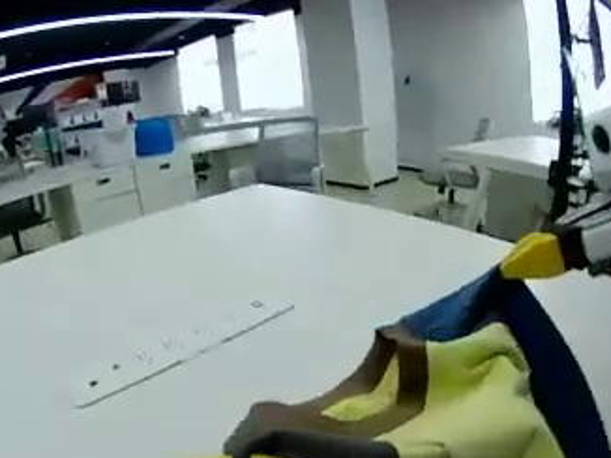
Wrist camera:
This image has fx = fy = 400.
> Say the depth of point [345, 68]. Report lengths in feet.
14.0 feet
> Is point [32, 51] or point [484, 254] the nearer one?
point [484, 254]
> Camera-to-point [248, 387] range? Report lengths in feet.
1.2 feet
> is point [484, 87] further away than 6 feet from cam
Yes or no?
yes
> Report the point-to-point distance between point [68, 64] and point [484, 87]. Report lengths in feet.
20.7 feet
